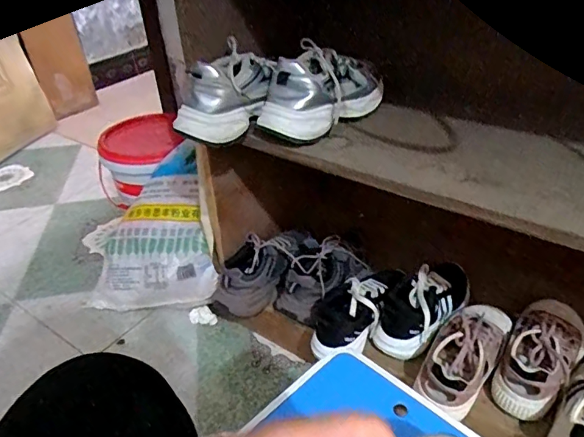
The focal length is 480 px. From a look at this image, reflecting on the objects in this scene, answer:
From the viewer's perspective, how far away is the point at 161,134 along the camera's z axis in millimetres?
1334

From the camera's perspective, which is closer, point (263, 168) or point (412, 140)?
point (412, 140)

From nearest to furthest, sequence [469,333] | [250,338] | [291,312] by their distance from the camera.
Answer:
[469,333]
[291,312]
[250,338]

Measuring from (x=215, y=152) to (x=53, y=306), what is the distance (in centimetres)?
58.8

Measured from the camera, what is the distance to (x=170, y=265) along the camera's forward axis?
966 mm

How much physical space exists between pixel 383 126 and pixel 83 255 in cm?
86.5

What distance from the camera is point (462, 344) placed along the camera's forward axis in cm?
73.1

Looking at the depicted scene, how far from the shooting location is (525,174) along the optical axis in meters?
0.606

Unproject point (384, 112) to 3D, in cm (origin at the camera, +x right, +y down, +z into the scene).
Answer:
(15.2, -17.4, 77.8)

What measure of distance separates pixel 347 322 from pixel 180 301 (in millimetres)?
388

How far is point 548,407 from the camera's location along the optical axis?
2.295 feet

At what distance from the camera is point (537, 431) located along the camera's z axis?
706mm

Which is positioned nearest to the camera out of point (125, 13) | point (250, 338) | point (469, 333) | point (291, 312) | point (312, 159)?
point (312, 159)

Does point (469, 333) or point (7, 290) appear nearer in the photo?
point (469, 333)

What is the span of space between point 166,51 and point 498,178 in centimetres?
101.4

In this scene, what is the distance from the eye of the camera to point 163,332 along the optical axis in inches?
41.34

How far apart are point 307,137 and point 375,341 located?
0.363 metres

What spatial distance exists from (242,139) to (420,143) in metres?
0.269

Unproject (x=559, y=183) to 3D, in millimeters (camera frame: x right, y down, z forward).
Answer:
(326, -43, 581)

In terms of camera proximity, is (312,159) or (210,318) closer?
(312,159)

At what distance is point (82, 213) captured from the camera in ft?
4.320

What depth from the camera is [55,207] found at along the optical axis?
138.5 centimetres

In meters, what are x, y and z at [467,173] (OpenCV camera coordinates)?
(0.228, -0.059, 0.617)
